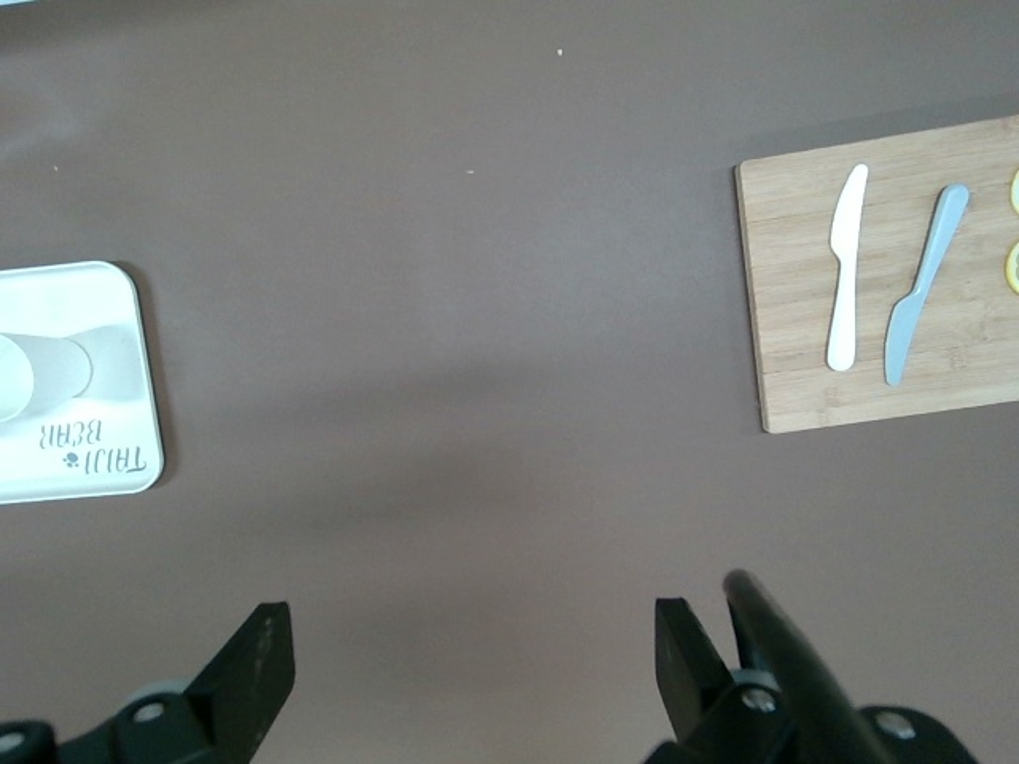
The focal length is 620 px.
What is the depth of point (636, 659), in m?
0.59
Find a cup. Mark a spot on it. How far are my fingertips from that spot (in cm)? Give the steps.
Where the fingertips would meet: at (472, 608), depth ≈ 16.4 cm
Cup: at (43, 370), depth ≈ 51.6 cm
Forward = object depth − fingertip depth = 51.6 − 16.4 = 35.2 cm
Right of the fingertips ≈ -38.6 cm
Down from the fingertips ≈ -7.2 cm
Distance = √(forward² + right² + down²) = √(35.2² + (-38.6)² + (-7.2)²) = 52.7 cm
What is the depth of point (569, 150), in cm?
53.8
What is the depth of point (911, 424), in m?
0.55
